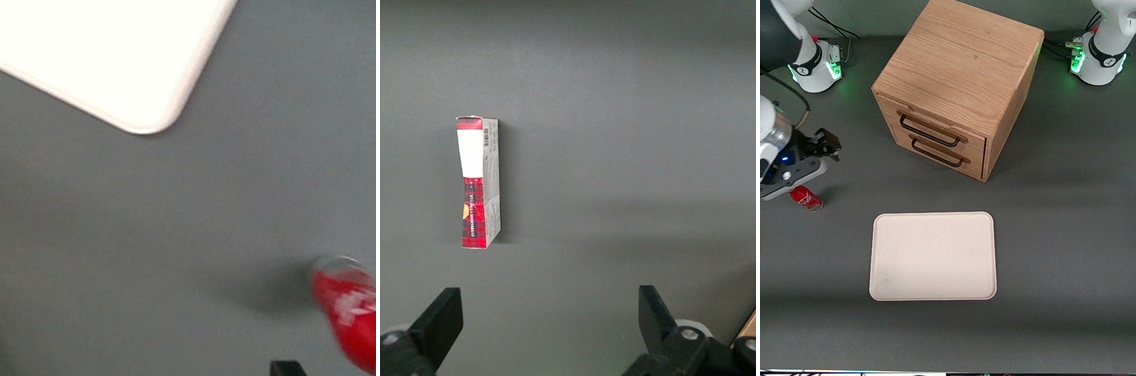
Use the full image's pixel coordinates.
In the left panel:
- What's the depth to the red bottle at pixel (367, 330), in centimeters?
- About 43.2cm from the camera.
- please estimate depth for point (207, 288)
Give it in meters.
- 0.564m, roughly.
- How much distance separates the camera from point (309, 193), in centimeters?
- Estimated at 54.3cm.
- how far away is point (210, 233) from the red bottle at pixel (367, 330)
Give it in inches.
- Estimated: 6.8in.
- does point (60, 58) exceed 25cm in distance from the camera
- Yep
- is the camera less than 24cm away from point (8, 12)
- Nope
